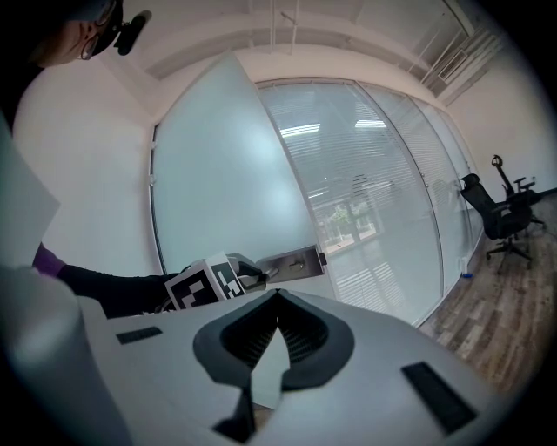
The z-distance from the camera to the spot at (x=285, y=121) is 75.8 centimeters.
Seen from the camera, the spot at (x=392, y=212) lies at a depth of 70.9 centimeters.
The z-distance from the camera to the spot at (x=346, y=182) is 72.2 centimeters.
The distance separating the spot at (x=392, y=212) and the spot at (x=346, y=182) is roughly 38.4 centimeters.
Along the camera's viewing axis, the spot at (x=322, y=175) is 72.1 centimeters out.
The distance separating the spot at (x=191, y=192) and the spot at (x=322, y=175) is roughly 79.2 centimeters.
